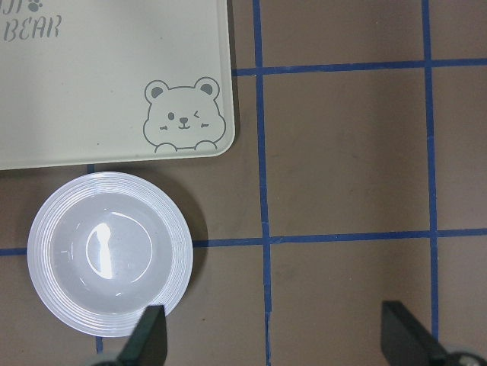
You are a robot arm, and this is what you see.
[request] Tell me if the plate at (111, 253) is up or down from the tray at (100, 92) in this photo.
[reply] Down.
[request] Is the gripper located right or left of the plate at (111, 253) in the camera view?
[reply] Right.
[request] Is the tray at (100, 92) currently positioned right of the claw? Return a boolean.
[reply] False
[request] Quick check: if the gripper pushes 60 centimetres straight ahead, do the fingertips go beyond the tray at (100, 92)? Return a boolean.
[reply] True
